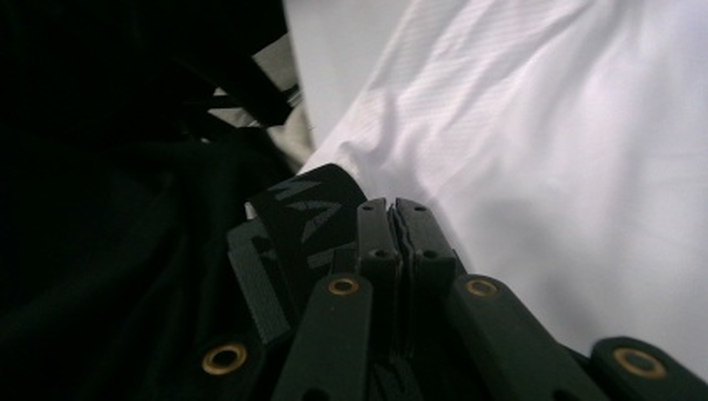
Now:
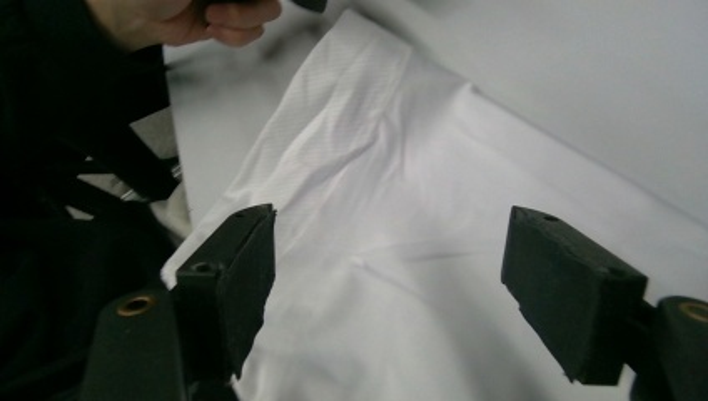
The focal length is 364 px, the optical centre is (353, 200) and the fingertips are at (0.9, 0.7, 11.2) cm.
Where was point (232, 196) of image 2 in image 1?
[366, 103]
